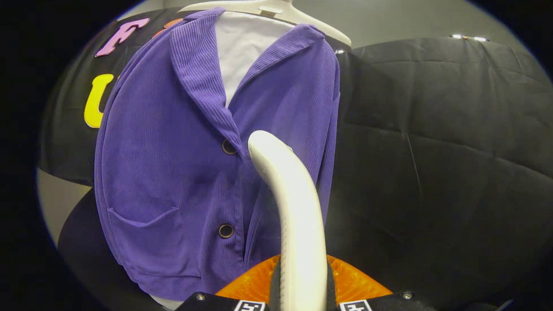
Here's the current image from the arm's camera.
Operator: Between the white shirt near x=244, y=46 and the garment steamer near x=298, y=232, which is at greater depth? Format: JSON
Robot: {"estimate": "white shirt"}
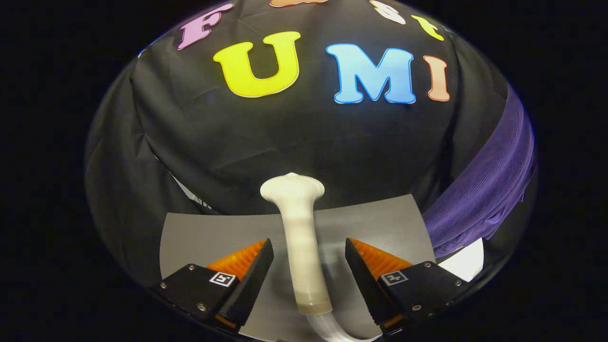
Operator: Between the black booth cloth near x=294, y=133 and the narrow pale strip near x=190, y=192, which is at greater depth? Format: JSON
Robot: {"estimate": "narrow pale strip"}
